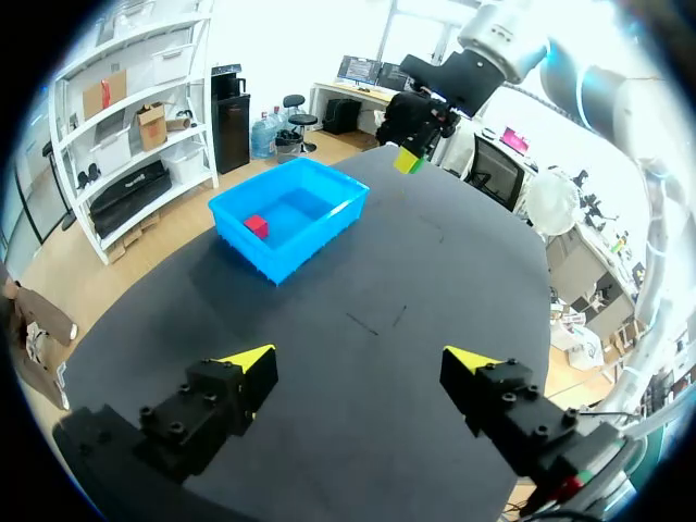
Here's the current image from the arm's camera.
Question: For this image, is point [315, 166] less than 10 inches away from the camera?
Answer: no

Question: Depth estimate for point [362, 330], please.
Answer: 11.6 inches

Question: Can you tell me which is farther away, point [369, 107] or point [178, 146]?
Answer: point [369, 107]

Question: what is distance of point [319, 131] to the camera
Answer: 103.1 inches

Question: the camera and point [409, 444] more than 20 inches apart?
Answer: no

